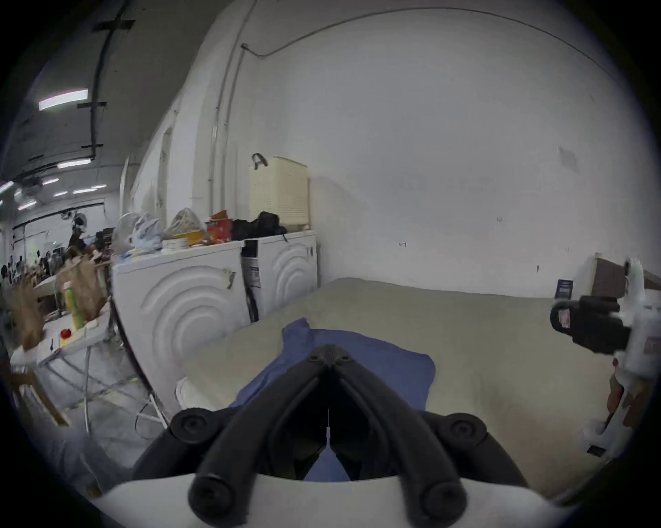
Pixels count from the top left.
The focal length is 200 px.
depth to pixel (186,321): 23 in
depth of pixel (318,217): 58 in
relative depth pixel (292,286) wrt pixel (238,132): -12 in
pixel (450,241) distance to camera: 42 in
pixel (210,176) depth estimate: 54 in
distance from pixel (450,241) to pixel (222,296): 50 in
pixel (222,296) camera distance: 29 in
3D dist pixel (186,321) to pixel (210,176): 53 in
